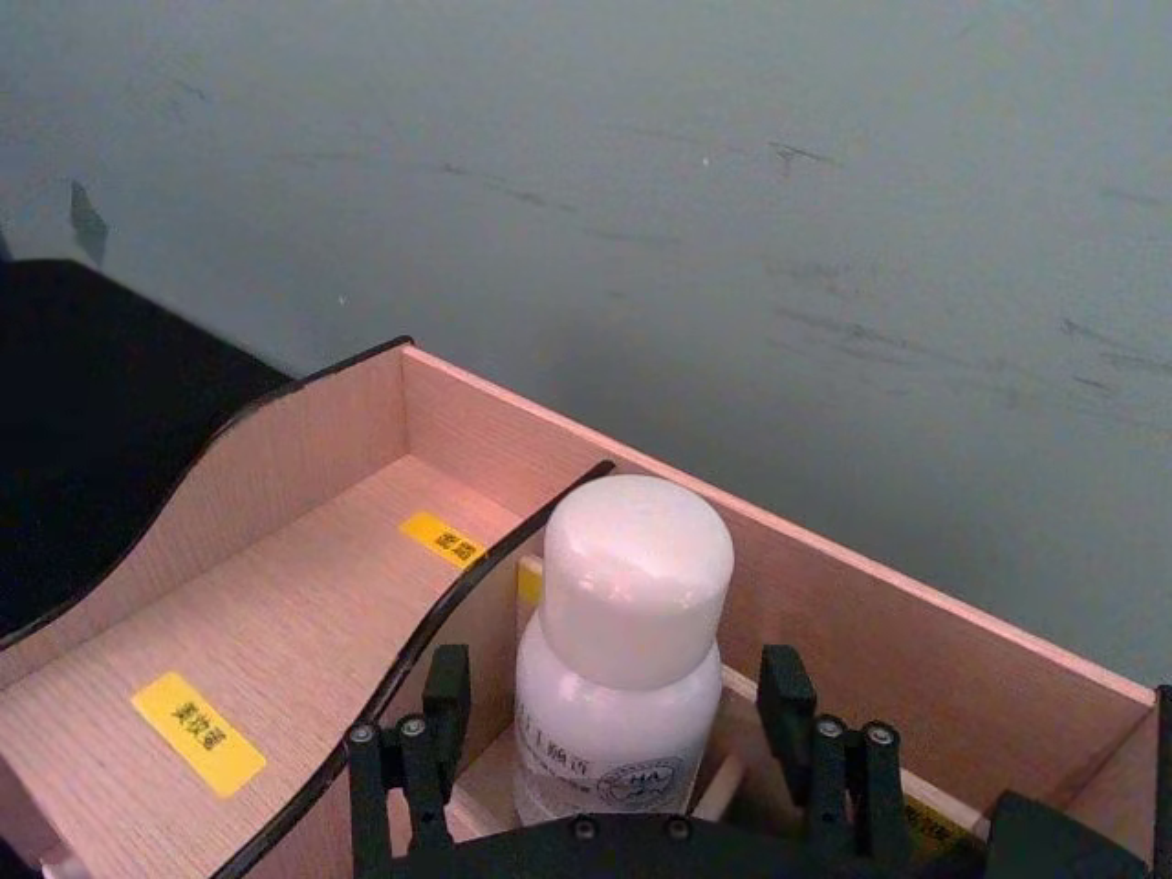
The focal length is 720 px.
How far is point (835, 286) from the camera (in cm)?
27.5
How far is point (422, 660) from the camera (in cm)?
19.3
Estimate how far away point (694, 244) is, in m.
0.302
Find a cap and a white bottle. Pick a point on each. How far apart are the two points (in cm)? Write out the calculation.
Cap: at (636, 548), depth ≈ 12.6 cm
White bottle: at (616, 658), depth ≈ 13.0 cm
Gap across the image ≈ 2.1 cm
Depth gap = 13.0 - 12.6 = 0.4 cm
Straight-line distance = √(gap across the image² + depth gap²) = √(2.1² + 0.4²) = 2.1 cm
